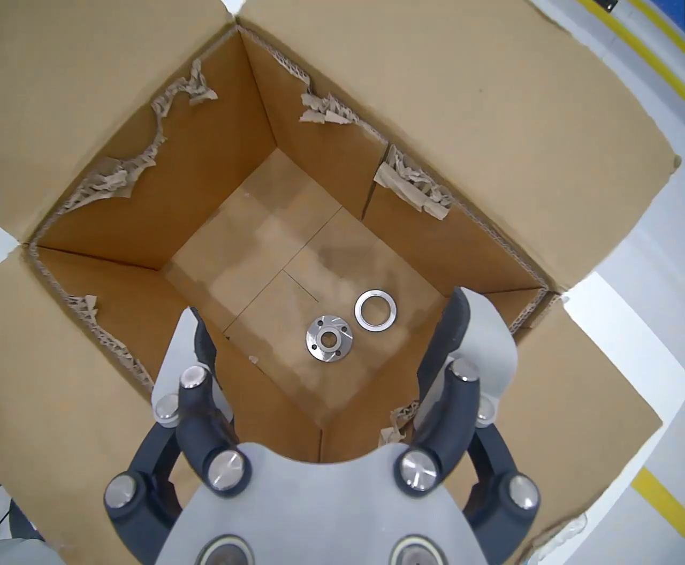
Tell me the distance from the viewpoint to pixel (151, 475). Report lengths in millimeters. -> 72 mm
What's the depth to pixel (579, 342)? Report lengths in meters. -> 0.163 m
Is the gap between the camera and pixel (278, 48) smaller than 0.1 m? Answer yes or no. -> No
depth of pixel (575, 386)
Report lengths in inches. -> 6.4 in
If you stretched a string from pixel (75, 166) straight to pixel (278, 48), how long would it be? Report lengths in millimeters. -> 167 mm
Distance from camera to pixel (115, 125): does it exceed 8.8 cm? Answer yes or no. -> Yes
